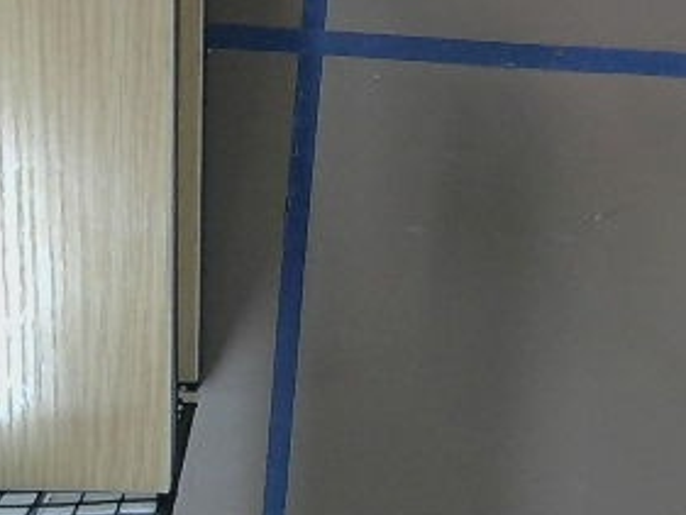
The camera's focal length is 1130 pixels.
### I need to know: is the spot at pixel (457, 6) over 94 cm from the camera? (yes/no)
No

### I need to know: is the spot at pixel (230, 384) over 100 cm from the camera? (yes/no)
No

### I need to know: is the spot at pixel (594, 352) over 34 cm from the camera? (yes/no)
Yes

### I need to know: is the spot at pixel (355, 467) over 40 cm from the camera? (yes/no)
Yes

